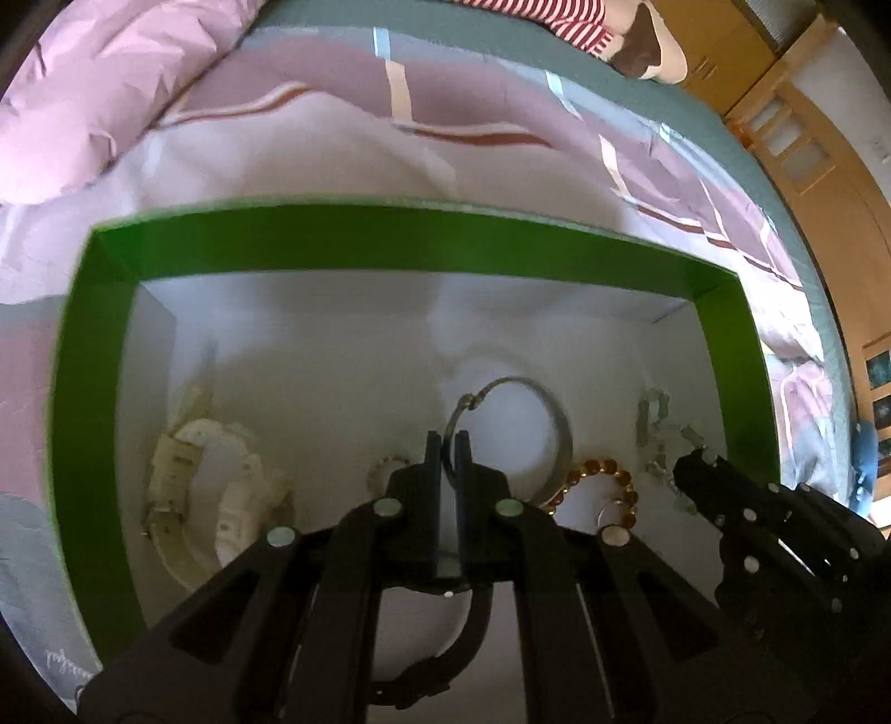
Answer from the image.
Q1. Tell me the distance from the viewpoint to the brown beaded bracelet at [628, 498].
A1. 148 mm

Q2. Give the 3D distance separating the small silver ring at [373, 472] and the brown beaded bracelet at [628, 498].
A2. 128 mm

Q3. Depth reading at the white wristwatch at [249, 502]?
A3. 81 mm

